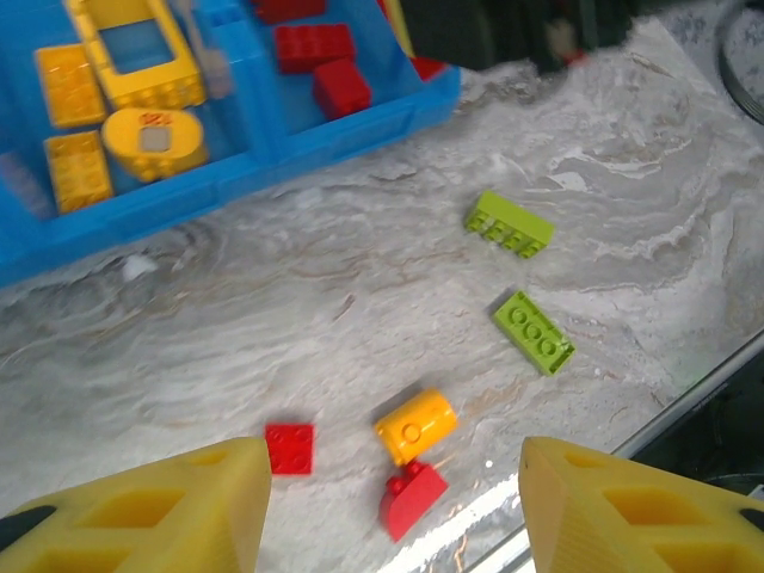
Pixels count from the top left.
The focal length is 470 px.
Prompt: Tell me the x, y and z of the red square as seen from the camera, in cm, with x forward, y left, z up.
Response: (29.4, 6.2, -10.1)

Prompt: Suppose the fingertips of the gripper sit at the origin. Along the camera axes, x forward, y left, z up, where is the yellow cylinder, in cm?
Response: (21.0, -1.7, -5.4)

